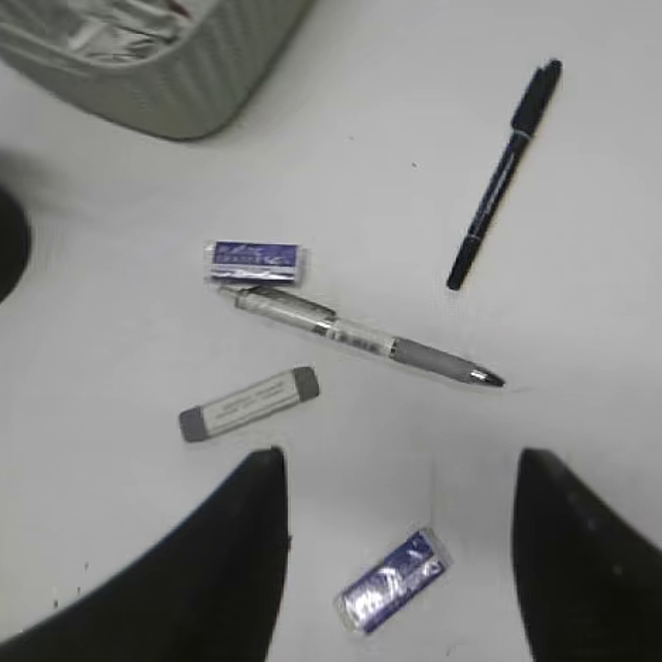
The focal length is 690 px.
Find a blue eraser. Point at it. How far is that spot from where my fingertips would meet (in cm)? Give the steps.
Where the fingertips would meet: at (400, 516), depth: about 12.0 cm
Blue eraser: at (394, 582), depth: about 30.4 cm
Ahead = object depth - fingertip depth = 30.4 - 12.0 = 18.4 cm
Right of the fingertips: about 0.2 cm
Down from the fingertips: about 8.3 cm
Total distance = sqrt(ahead^2 + right^2 + down^2) = sqrt(18.4^2 + 0.2^2 + 8.3^2) = 20.2 cm
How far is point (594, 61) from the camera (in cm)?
38.7
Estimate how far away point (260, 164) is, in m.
0.381
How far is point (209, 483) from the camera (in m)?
0.331
